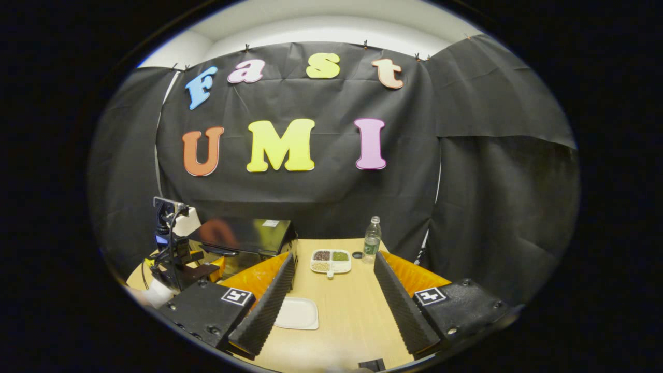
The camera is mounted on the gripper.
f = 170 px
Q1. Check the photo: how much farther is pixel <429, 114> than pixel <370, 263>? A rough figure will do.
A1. 198 mm

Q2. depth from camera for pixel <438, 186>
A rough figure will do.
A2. 852 mm

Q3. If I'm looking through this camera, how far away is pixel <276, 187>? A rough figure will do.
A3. 799 mm

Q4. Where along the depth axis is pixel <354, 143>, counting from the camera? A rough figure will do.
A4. 803 mm

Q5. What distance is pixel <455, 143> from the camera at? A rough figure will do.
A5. 682 mm

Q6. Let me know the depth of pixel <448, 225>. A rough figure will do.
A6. 737 mm

